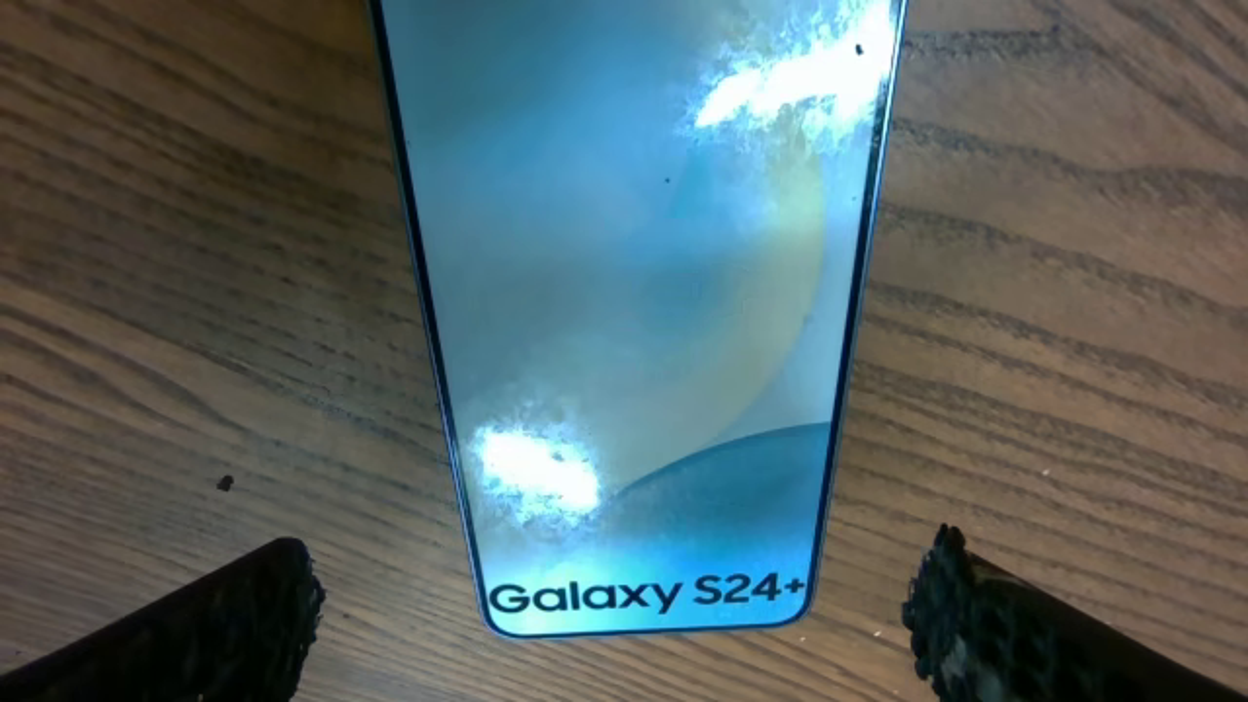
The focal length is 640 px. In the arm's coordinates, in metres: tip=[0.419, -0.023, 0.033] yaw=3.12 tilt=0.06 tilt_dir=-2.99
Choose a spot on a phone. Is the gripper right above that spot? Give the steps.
Phone: at (638, 139)
Going straight down, the gripper lands at: (612, 453)
Offset right in the picture ≈ 0.004 m
Offset up in the picture ≈ 0.059 m
Picture right, in the arm's axes = (cos(yaw), sin(yaw)) = (cos(3.12), sin(3.12)) = (-1.000, 0.022)
Picture up, in the arm's axes = (-sin(yaw), cos(yaw)) = (-0.022, -1.000)
Move = offset right * picture right + offset up * picture up = 0.004 * (-1.000, 0.022) + 0.059 * (-0.022, -1.000) = (-0.005, -0.059) m
New position = tip + move = (0.419, -0.023) + (-0.005, -0.059) = (0.414, -0.082) m
Length of the move = sqrt((-0.005)^2 + (-0.059)^2) = 0.059 m
Lined up (within 0.02 m)? 0.059 >= 0.02, so no
